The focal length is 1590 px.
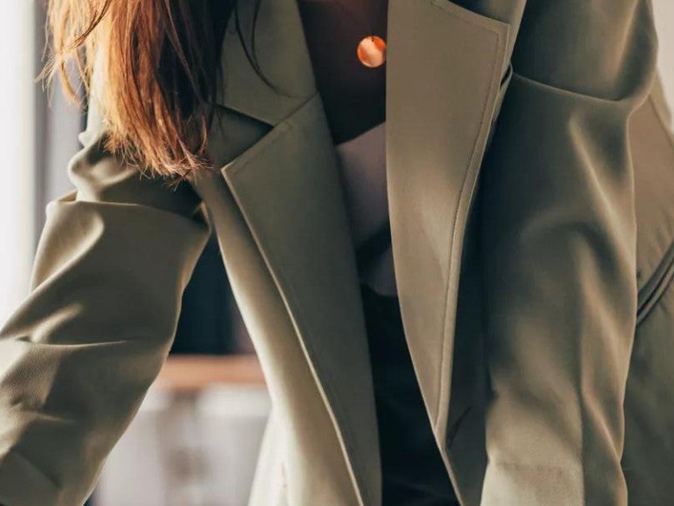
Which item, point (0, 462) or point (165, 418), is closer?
point (0, 462)

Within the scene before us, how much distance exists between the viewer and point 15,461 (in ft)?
2.96

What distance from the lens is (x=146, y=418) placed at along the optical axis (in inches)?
158

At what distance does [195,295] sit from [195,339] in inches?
8.6

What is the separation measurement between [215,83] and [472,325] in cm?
23

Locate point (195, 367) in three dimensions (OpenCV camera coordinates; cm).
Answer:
(-52, 43, 590)

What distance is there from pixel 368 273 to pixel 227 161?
0.14m

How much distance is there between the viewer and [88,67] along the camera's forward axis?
118cm

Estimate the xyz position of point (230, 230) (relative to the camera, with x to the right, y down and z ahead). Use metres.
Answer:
(-0.07, -0.02, 1.07)

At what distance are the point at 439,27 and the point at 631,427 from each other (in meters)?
0.28

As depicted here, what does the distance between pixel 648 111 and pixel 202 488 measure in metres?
2.93

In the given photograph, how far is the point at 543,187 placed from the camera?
98 centimetres

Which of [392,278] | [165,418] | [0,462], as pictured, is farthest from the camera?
[165,418]

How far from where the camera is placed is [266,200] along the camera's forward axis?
3.39 ft

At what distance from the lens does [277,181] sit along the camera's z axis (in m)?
1.04

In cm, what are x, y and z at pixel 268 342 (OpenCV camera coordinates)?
(-5, 6, 109)

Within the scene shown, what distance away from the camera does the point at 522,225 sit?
38.5 inches

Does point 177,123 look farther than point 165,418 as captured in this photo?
No

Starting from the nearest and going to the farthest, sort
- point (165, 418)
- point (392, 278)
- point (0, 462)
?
point (0, 462) → point (392, 278) → point (165, 418)

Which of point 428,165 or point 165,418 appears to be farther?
point 165,418

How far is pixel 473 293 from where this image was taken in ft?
3.38

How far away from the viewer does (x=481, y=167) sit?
1.02 m

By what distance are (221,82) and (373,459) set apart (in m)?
0.27
